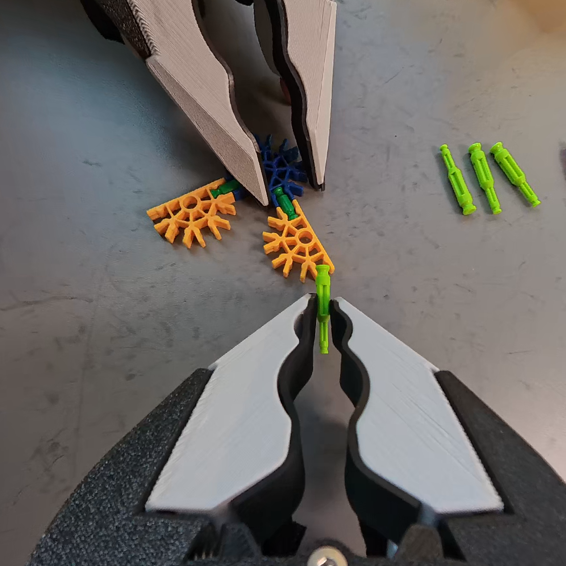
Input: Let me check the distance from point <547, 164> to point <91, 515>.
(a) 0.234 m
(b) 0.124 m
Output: a
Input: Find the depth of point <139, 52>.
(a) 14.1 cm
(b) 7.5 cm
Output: a
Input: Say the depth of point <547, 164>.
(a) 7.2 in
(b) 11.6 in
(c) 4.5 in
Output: a
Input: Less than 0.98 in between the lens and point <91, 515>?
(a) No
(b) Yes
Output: a
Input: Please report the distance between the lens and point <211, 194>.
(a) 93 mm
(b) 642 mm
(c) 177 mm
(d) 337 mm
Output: c
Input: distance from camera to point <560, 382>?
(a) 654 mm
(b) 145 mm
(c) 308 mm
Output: b
